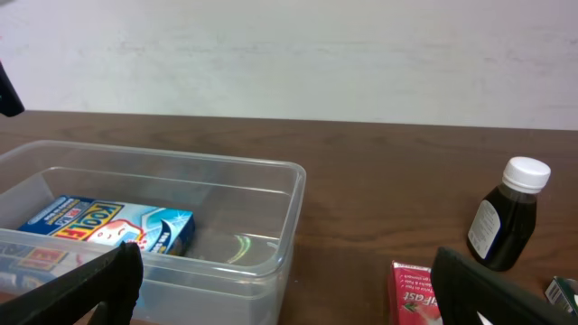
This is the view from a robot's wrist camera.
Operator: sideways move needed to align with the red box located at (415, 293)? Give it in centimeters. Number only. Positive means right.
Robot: +10.3
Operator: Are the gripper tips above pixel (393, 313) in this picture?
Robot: yes
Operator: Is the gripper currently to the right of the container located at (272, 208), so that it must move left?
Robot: yes
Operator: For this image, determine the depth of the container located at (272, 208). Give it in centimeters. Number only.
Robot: 30.5
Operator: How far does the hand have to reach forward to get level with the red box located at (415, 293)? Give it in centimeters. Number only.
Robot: 9.7
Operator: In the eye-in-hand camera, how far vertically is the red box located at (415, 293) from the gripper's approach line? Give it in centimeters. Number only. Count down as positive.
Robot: +12.2
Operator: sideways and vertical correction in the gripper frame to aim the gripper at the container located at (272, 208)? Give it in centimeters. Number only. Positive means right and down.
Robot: (-1.6, +10.0)
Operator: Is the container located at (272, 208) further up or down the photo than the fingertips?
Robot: up
